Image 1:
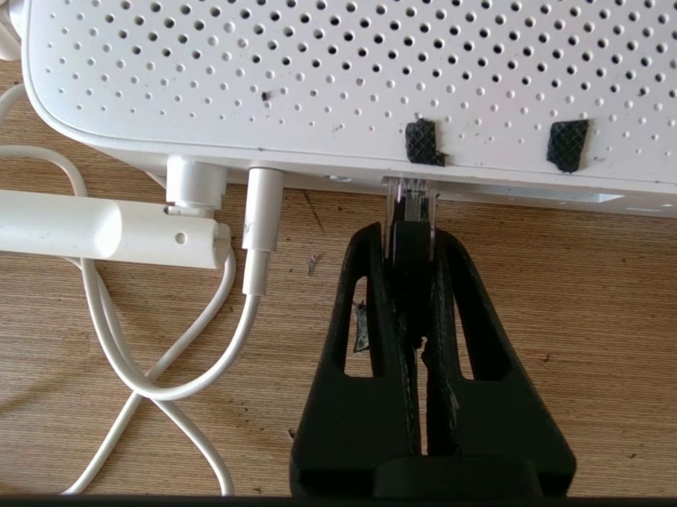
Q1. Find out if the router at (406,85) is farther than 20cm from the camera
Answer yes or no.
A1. No

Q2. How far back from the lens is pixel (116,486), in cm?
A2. 15.4

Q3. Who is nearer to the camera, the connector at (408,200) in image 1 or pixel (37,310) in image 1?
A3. connector at (408,200) in image 1

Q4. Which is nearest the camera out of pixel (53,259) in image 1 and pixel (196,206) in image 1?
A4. pixel (196,206) in image 1

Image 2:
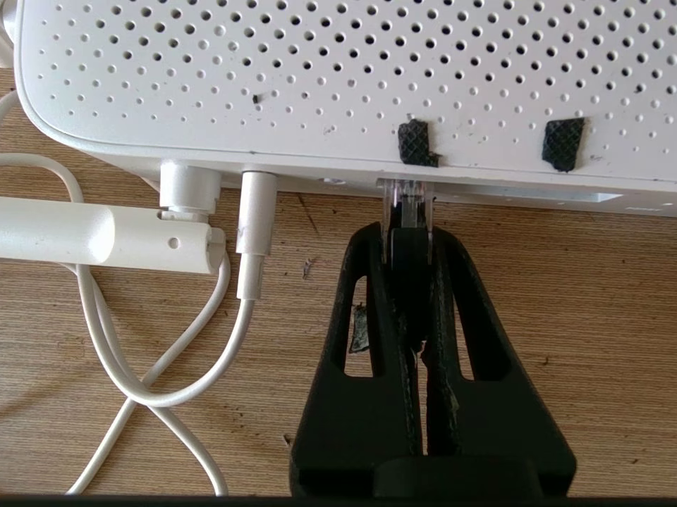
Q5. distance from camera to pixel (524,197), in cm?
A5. 13.2

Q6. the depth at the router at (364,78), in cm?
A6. 10.9

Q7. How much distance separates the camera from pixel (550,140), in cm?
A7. 10.7

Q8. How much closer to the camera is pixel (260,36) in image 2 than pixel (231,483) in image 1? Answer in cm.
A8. 3.8

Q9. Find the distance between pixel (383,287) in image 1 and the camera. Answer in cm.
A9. 10.8

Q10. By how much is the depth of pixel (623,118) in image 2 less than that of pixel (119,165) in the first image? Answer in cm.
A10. 4.7

